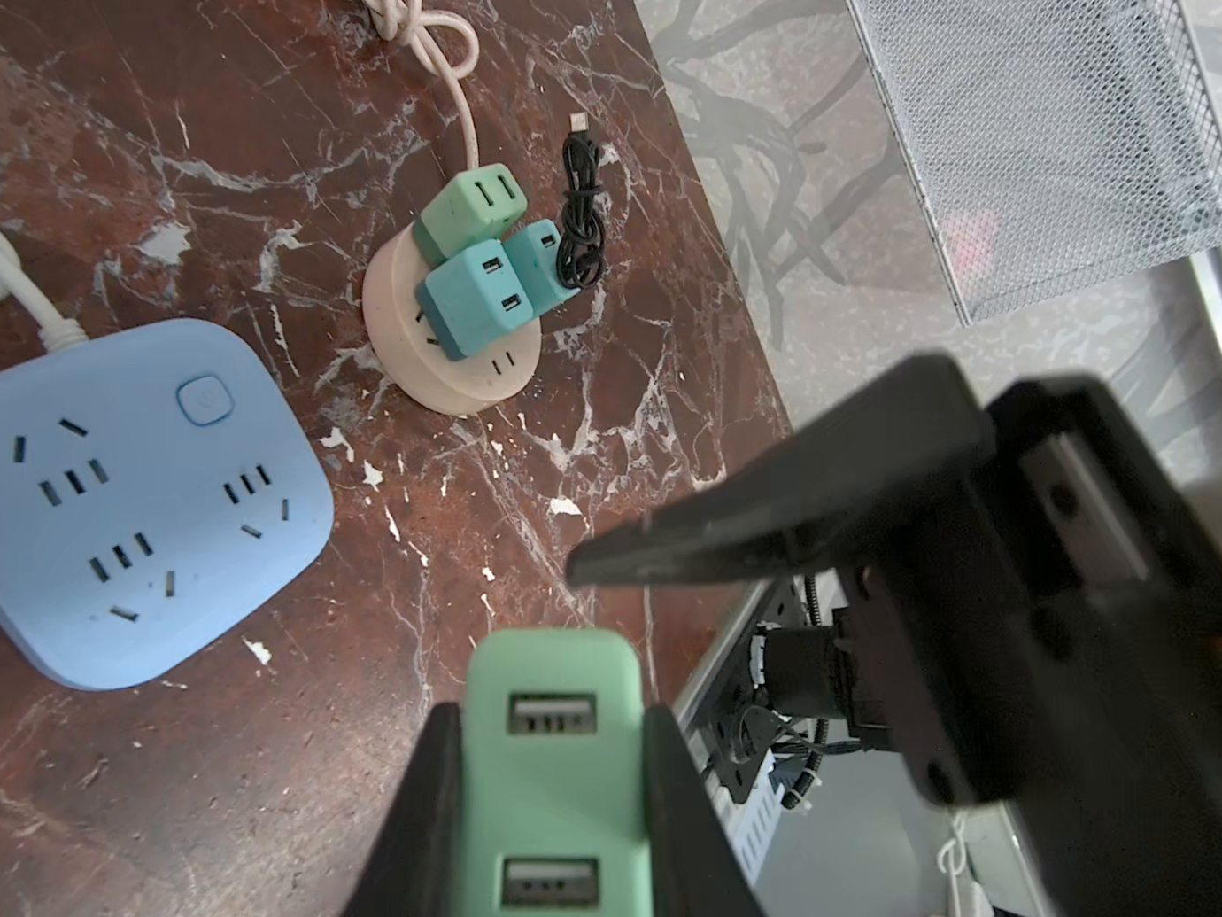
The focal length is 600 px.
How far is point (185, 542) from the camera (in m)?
0.197
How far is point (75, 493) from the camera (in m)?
0.180
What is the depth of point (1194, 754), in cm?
8.0
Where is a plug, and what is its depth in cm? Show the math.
Position in the image: (475, 206)
Edge pixels: (414, 236), (519, 186)
Size in pixels = √((519 - 414)² + (236 - 186)²) = 116 px
Physical size ≈ 5.7 cm
Distance from the camera = focal length × physical size / size in pixels = 600 × 5.7 / 116 = 29.5 cm
